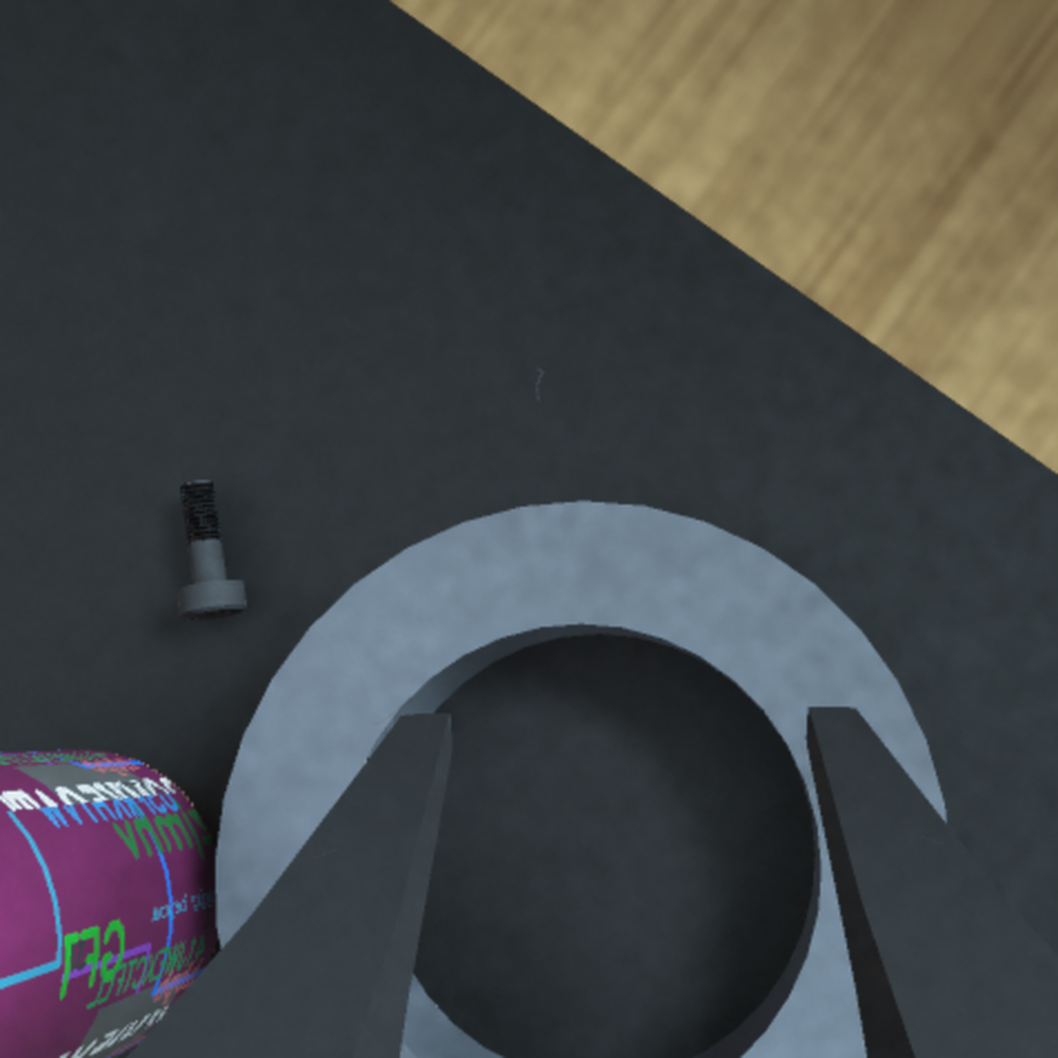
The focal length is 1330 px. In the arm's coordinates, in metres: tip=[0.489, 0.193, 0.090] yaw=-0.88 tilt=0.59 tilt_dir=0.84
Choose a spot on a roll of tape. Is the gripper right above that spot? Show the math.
Roll of tape: at (541, 599)
Where the gripper would land: (666, 725)
Gap right in the picture: about -0.018 m
Gap up in the picture: about 0.020 m
Picture right, in the arm's axes = (cos(yaw), sin(yaw)) = (cos(-0.88), sin(-0.88)) = (0.637, -0.771)
Picture up, in the arm's axes = (-sin(yaw), cos(yaw)) = (0.771, 0.637)
Move = gap right * picture right + gap up * picture up = -0.018 * (0.637, -0.771) + 0.020 * (0.771, 0.637) = (0.004, 0.027) m
New position = tip + move = (0.489, 0.193) + (0.004, 0.027) = (0.493, 0.220) m
Distance to move = sqrt(0.004^2 + 0.027^2) = 0.027 m
Lined up (within 0.02 m)? 0.027 >= 0.02, so no
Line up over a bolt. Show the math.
Bolt: at (205, 559)
Where the gripper would land: (666, 725)
Gap right in the picture: about -0.080 m
Gap up in the picture: about 0.030 m
Picture right, in the arm's axes = (cos(yaw), sin(yaw)) = (cos(-0.88), sin(-0.88)) = (0.637, -0.771)
Picture up, in the arm's axes = (-sin(yaw), cos(yaw)) = (0.771, 0.637)
Move = gap right * picture right + gap up * picture up = -0.080 * (0.637, -0.771) + 0.030 * (0.771, 0.637) = (-0.028, 0.081) m
New position = tip + move = (0.489, 0.193) + (-0.028, 0.081) = (0.461, 0.274) m
Distance to move = sqrt((-0.028)^2 + 0.081^2) = 0.086 m
Lined up to begin with (within 0.02 m)? 0.086 >= 0.02, so no
